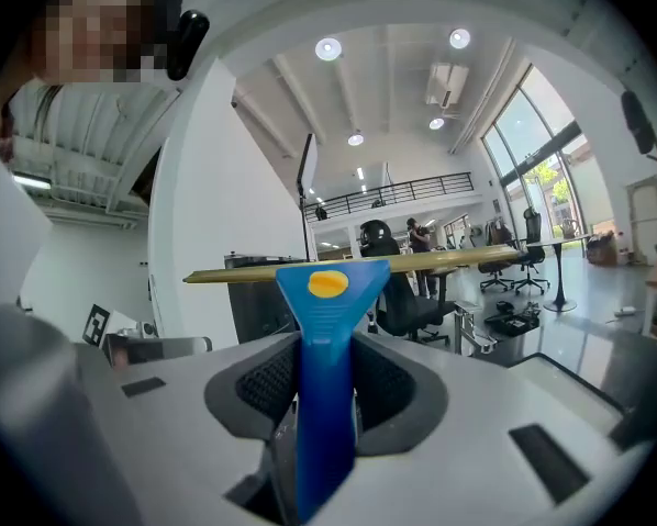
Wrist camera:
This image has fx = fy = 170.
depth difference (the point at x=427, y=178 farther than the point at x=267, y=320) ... 3.61 m
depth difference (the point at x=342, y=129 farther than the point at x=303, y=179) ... 3.55 m
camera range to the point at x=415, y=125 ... 4.01 m
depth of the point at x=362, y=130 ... 4.54 m
